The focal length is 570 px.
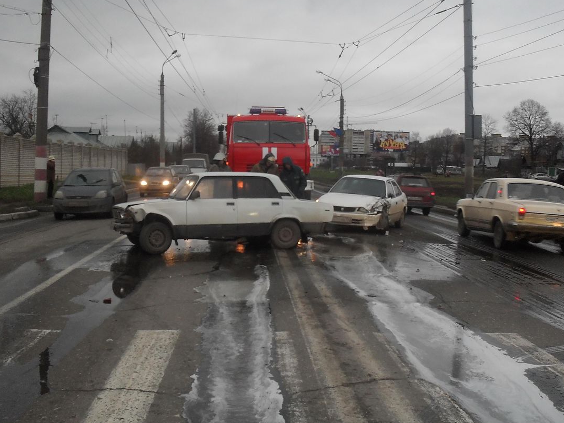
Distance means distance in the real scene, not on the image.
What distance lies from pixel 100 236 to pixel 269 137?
6093mm

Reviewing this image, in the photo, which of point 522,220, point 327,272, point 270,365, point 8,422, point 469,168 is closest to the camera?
point 8,422

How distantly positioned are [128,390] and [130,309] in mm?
2522

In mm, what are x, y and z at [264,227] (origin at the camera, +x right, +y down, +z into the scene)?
(-336, 296, 10786)

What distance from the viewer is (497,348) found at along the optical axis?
5340 millimetres

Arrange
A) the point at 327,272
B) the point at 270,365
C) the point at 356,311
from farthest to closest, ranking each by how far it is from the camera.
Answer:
the point at 327,272, the point at 356,311, the point at 270,365

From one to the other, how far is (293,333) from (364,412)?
189 centimetres

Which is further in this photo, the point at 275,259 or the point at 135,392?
the point at 275,259

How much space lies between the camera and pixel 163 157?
136 ft

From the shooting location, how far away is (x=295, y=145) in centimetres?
1673

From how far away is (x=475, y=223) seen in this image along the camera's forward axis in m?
13.9

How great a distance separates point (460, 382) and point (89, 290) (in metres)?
5.05

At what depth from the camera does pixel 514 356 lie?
5.12 m

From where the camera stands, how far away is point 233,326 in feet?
19.3

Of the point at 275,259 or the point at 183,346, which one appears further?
the point at 275,259

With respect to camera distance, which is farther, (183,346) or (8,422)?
(183,346)

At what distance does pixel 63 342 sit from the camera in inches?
210

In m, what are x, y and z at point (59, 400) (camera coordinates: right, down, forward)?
(-1.56, 1.33, 3.98)

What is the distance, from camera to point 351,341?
542 cm

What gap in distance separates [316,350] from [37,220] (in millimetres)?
13872

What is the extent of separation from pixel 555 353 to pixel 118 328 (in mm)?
4286

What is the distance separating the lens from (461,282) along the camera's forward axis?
27.8 ft

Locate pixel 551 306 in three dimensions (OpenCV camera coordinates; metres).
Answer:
(3.41, 1.21, 7.12)
